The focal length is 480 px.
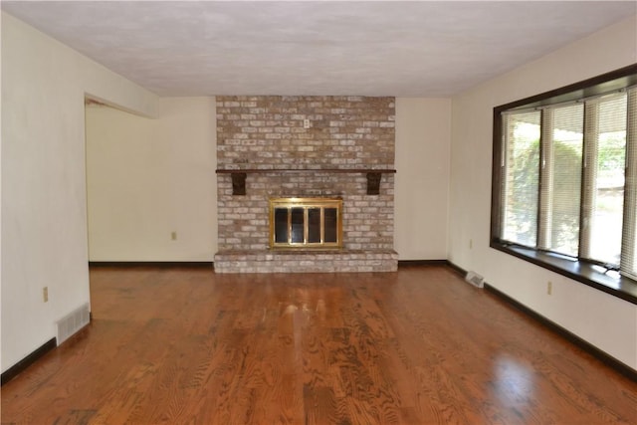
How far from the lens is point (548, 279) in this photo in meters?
4.00

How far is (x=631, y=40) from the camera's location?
117 inches

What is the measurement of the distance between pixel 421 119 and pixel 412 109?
0.18 meters

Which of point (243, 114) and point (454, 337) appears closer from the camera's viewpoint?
point (454, 337)

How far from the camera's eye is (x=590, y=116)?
3.77m

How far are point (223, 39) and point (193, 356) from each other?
2.28 metres

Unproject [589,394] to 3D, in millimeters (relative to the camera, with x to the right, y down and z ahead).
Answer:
(1581, 1062, 2783)

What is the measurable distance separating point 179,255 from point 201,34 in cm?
374

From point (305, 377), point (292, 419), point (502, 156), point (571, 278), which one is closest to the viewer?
point (292, 419)

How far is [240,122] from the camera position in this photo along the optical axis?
6.28m

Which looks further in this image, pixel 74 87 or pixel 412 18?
pixel 74 87

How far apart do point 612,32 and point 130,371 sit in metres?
3.87

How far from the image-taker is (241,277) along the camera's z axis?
584 cm

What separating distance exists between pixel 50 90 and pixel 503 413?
3660mm

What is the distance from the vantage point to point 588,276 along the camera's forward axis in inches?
137

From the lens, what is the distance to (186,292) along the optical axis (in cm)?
512

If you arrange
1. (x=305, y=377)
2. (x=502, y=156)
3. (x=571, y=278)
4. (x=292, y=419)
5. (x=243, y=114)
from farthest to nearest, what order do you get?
(x=243, y=114)
(x=502, y=156)
(x=571, y=278)
(x=305, y=377)
(x=292, y=419)

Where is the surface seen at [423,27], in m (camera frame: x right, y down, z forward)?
(0.71, -1.24, 3.21)

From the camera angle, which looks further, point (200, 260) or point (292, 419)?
point (200, 260)

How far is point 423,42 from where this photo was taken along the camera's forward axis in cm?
357

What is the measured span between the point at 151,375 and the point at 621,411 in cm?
274

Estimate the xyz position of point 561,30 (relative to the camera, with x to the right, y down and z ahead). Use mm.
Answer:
(1664, -1245, 3264)

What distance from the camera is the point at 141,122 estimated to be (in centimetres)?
629
